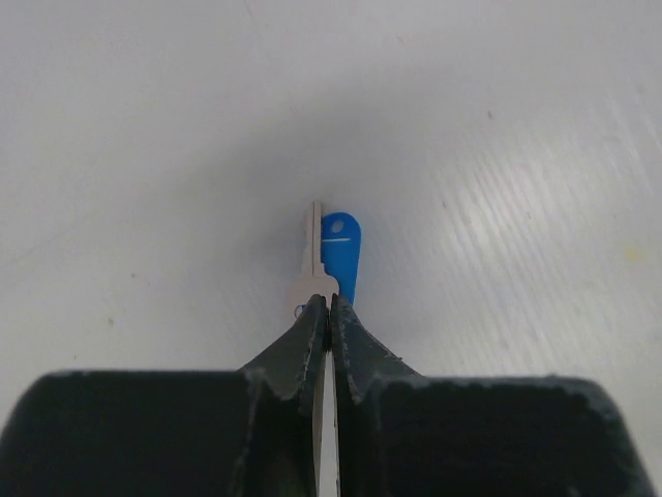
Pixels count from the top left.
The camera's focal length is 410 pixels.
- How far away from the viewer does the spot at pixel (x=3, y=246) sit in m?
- 0.200 metres
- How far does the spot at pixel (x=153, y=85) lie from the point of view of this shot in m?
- 0.176 metres
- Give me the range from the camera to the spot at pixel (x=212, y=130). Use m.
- 0.174 metres
